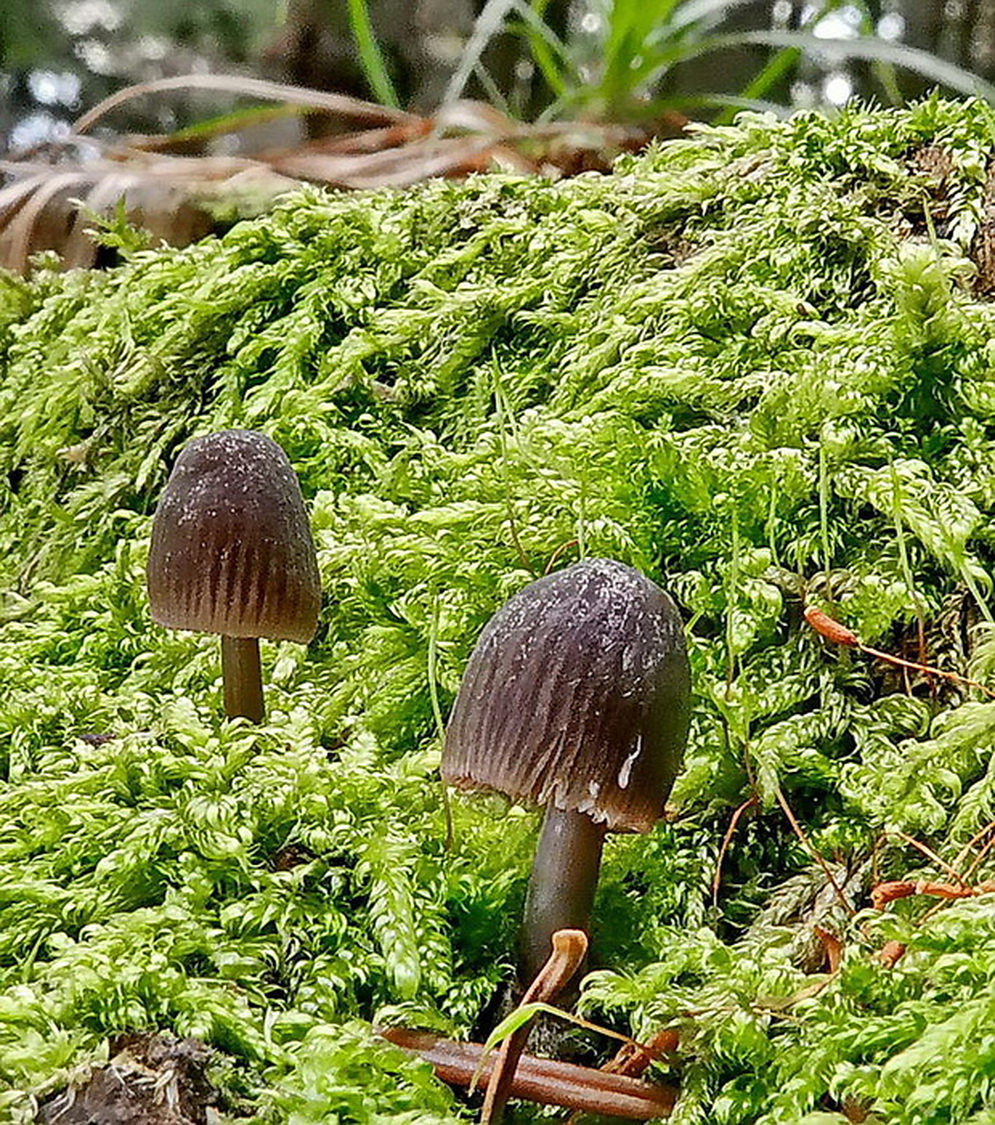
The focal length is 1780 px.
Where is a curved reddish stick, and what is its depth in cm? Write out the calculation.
Pixel: (540, 1079)
Opposite edges: (379, 1034), (671, 1108)
Span in the image = sqrt((671 - 379)**2 + (1108 - 1034)**2) = 301 px
Actual span ~ 2.0 cm
Distance = focal length * actual span / span in the image = 1780 * 2.0 / 301 = 11.8 cm
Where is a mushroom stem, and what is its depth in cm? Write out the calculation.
Pixel: (559, 885)
Opposite edges: (530, 979), (581, 812)
Span in the image = sqrt((581 - 530)**2 + (979 - 812)**2) = 175 px
Actual span ~ 1.3 cm
Distance = focal length * actual span / span in the image = 1780 * 1.3 / 175 = 13.2 cm
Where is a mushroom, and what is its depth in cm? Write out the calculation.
Pixel: (573, 726)
Opposite edges: (528, 979), (599, 559)
Span in the image = sqrt((599 - 528)**2 + (979 - 559)**2) = 426 px
Actual span ~ 3.0 cm
Distance = focal length * actual span / span in the image = 1780 * 3.0 / 426 = 12.5 cm
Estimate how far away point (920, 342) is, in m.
0.158
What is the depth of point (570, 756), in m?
0.122
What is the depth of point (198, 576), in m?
0.151
